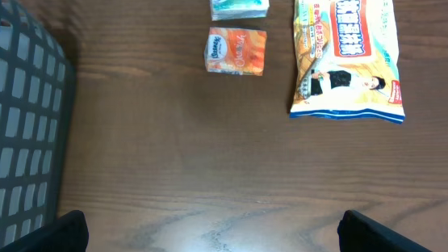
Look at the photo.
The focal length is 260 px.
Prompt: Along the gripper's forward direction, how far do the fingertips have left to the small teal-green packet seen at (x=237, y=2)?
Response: 30.1 centimeters

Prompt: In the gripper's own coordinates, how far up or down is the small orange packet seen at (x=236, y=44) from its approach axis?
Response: up: 2.7 centimeters

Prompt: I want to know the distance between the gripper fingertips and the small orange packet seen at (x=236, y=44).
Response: 27.6 centimeters

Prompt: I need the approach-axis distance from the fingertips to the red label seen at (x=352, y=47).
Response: 25.3 centimeters

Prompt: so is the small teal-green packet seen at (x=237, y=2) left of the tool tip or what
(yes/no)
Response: no

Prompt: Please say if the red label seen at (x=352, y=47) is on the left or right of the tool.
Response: right

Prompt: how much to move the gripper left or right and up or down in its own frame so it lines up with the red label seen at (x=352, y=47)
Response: right: 16.9 centimeters; up: 2.8 centimeters

